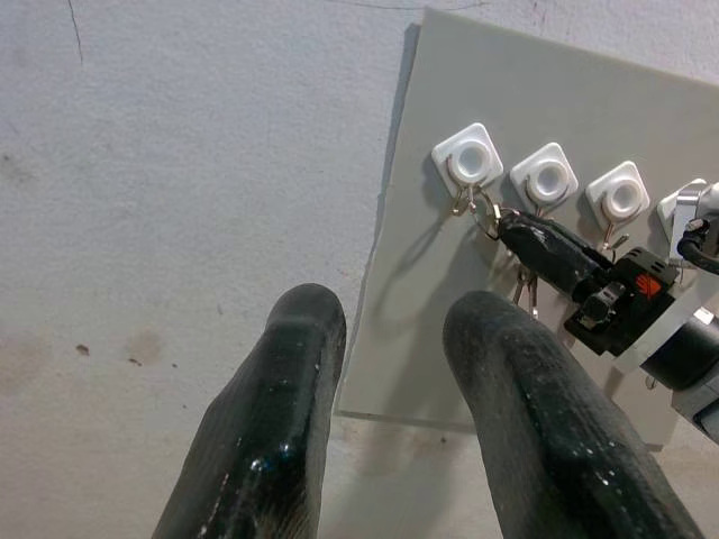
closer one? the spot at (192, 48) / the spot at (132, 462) The spot at (192, 48)
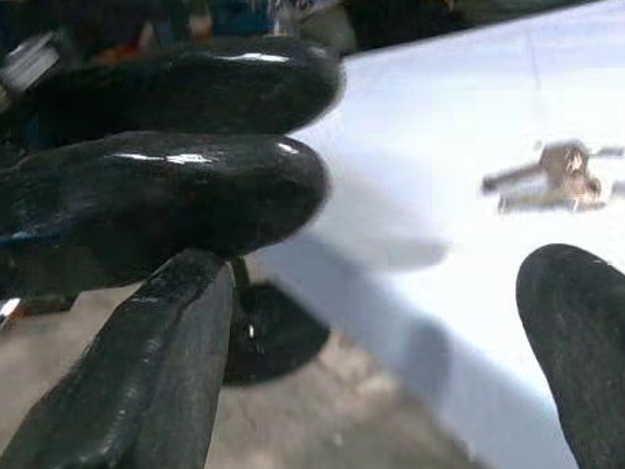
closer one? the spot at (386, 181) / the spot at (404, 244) The spot at (404, 244)
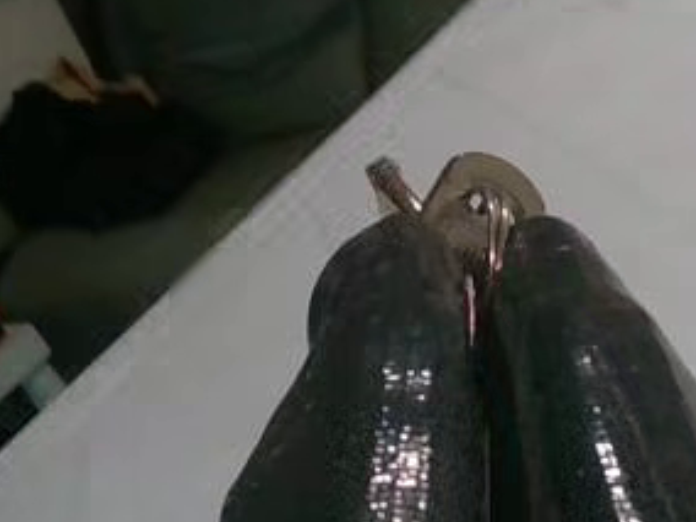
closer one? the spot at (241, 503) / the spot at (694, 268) The spot at (241, 503)
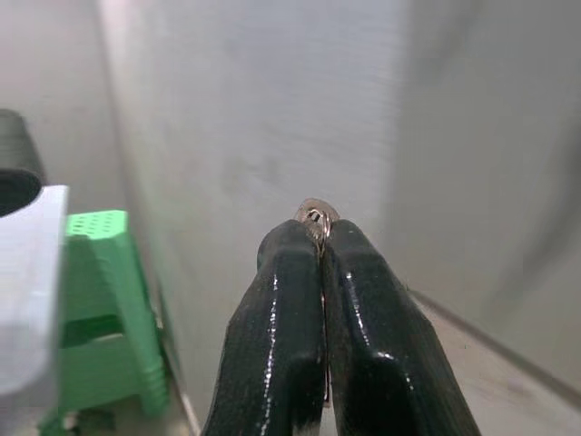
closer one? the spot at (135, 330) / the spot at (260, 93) The spot at (260, 93)
